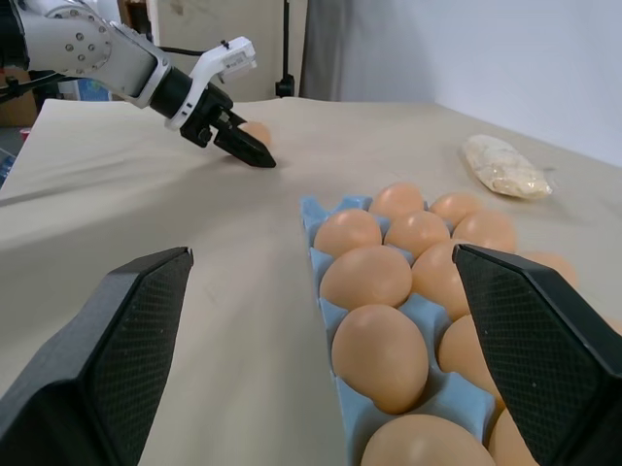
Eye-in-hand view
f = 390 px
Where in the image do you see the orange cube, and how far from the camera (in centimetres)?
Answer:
Orange cube not visible
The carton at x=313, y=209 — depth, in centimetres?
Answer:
30.0
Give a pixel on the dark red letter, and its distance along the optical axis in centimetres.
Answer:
Can't see any dark red letter
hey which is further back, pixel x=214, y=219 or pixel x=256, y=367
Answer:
pixel x=214, y=219
